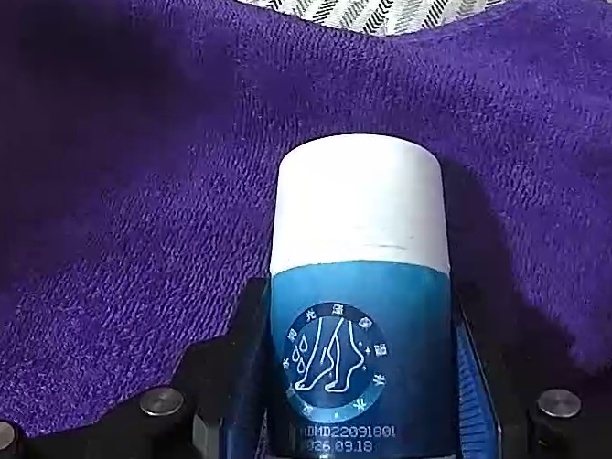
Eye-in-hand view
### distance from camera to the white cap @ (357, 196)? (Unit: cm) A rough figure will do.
10cm

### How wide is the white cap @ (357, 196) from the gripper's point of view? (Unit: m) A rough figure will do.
0.03m

